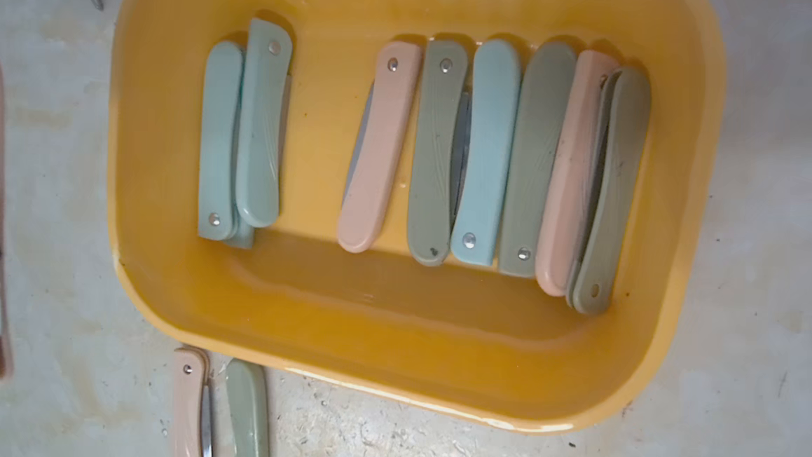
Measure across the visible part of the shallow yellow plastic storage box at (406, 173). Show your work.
Actual size ≈ 24.1 cm
Opposite edges: (108, 162), (707, 185)
Apparent size = sqrt((707 - 108)^2 + (185 - 162)^2) = 599 px
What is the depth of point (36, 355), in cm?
33.4
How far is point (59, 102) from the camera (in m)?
0.310
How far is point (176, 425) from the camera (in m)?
0.292
